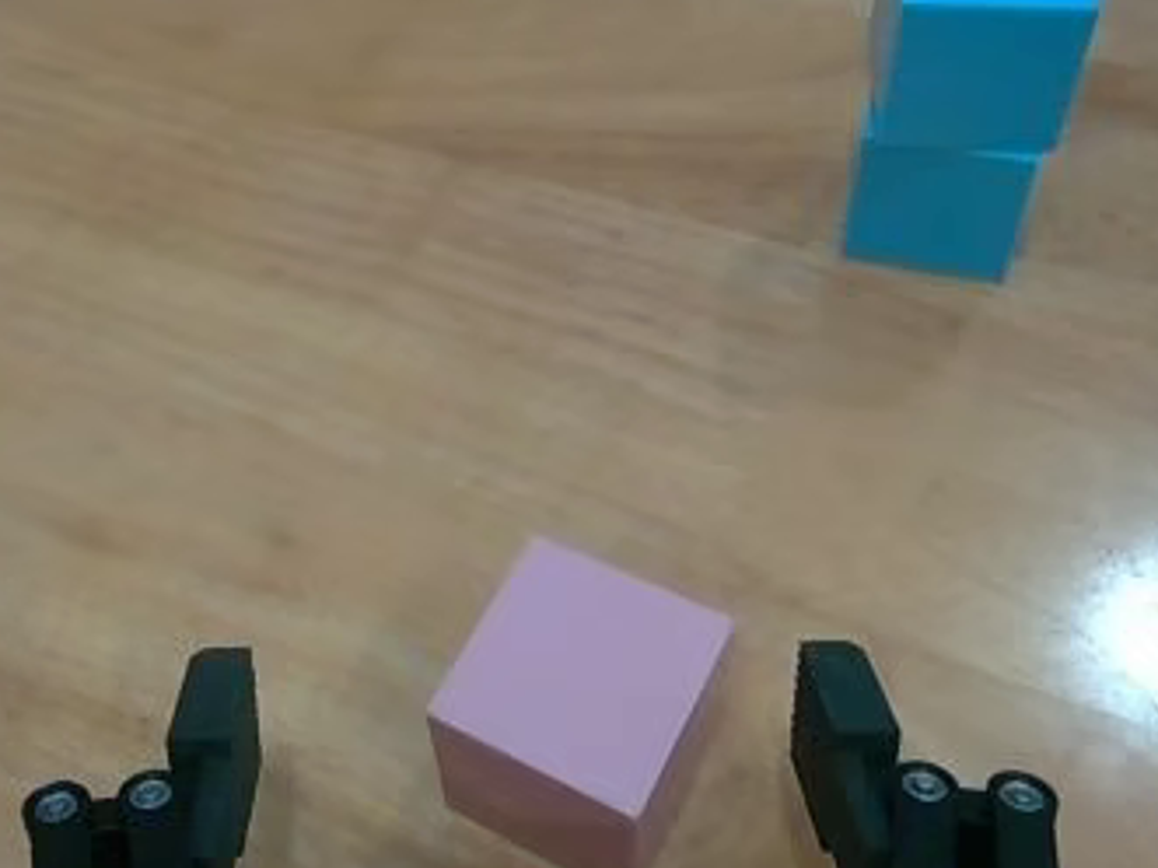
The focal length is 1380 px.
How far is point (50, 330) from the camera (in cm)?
26.7
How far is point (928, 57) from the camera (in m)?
0.221
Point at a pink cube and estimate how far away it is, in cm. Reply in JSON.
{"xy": [579, 712], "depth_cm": 17.1}
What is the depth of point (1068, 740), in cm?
19.4
